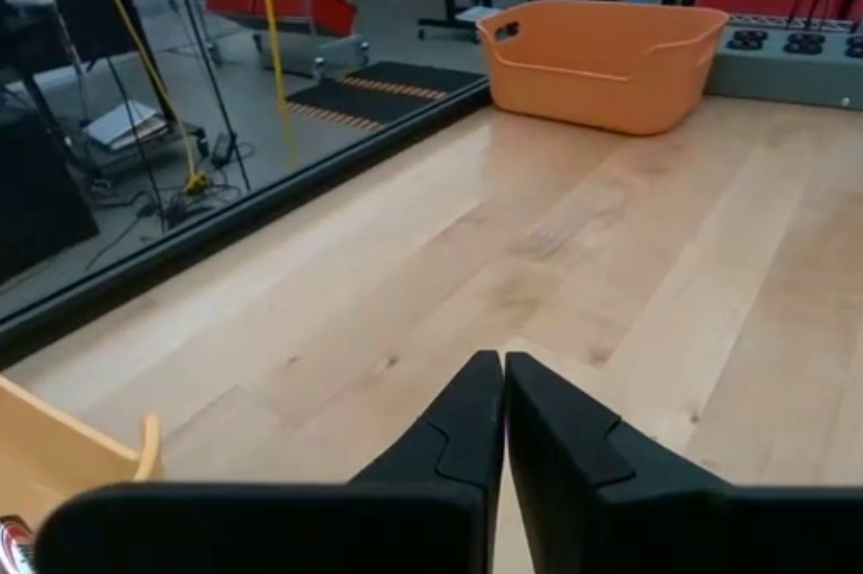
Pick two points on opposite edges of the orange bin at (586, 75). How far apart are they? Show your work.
Physical span ≈ 18.8 cm
Edge pixels: (489, 58), (706, 74)
Apparent span = √((706 − 489)² + (74 − 58)²) = 218 px
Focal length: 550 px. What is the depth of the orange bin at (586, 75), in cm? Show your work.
Distance from the camera = focal length × physical span / apparent span = 550 × 18.8 / 218 = 47.4 cm
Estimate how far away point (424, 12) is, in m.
4.94
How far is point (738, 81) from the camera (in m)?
0.53
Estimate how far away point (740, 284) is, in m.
0.30
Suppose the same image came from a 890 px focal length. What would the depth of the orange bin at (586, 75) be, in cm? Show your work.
Distance from the camera = focal length × physical span / apparent span = 890 × 18.8 / 218 = 76.8 cm
